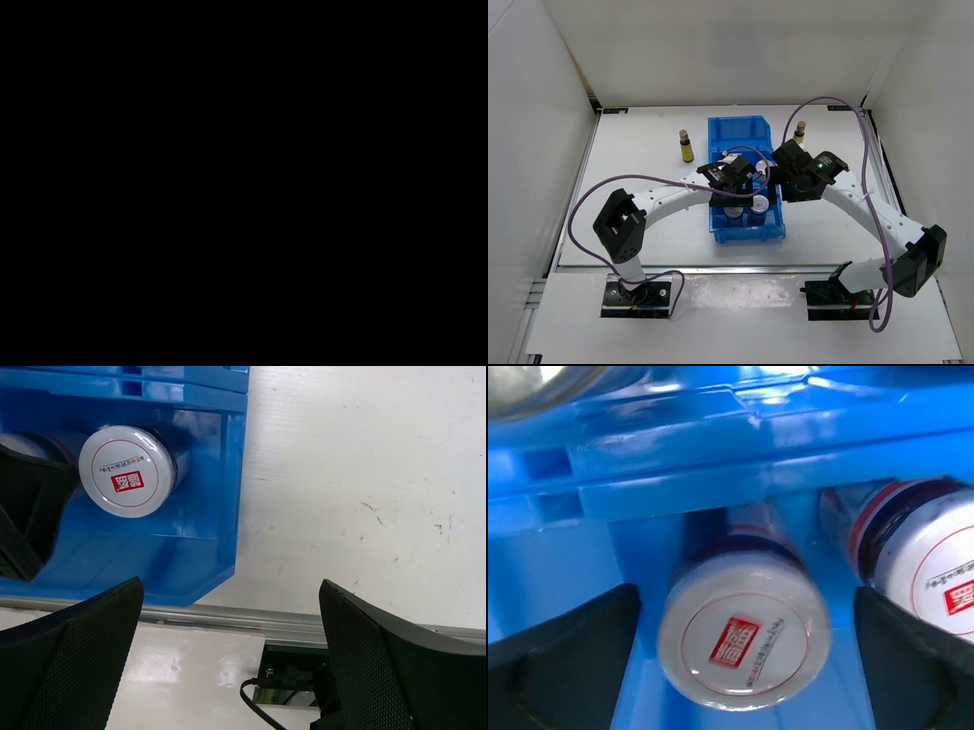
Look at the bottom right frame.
<question>Give your best guess for how wide the red-marked silvery lid at pixel x=743, y=633 is. In centimeters, please. Answer in a sentence.</question>
<answer>The span of the red-marked silvery lid at pixel x=743, y=633 from edge to edge is 5.5 centimetres.</answer>
